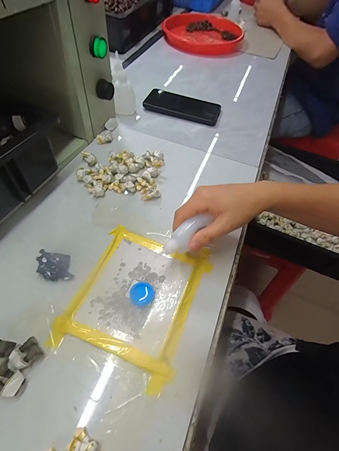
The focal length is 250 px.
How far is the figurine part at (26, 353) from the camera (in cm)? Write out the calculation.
Endpoints: (8, 365), (39, 346)
Real span ~ 3.8 cm
Span in the image = sqrt((39 - 8)**2 + (365 - 346)**2) = 36 px
Depth = focal length * real span / span in the image = 250 * 3.8 / 36 = 26.4 cm
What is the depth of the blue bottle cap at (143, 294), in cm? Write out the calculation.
Endpoints: (129, 294), (155, 294)
Real span ~ 3.3 cm
Span in the image = 155 - 129 = 26 px
Depth = focal length * real span / span in the image = 250 * 3.3 / 26 = 31.7 cm
